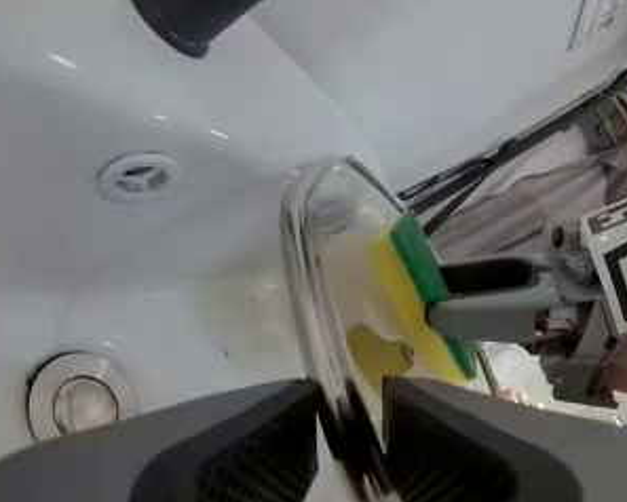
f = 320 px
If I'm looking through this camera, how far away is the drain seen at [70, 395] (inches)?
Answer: 5.2 inches
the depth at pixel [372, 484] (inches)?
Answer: 3.6 inches
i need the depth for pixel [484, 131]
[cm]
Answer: 49.8 centimeters
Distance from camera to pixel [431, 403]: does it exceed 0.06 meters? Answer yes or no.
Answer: yes
